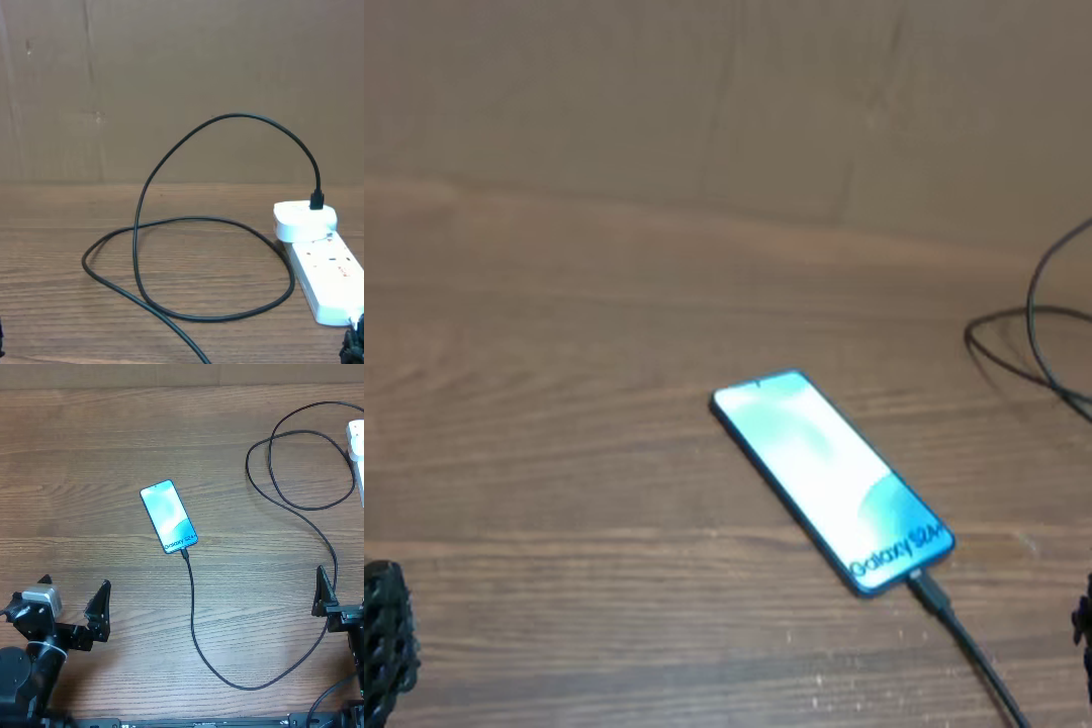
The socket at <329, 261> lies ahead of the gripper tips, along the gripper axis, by 24.9 cm.
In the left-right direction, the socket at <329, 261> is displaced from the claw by 15.6 cm right.
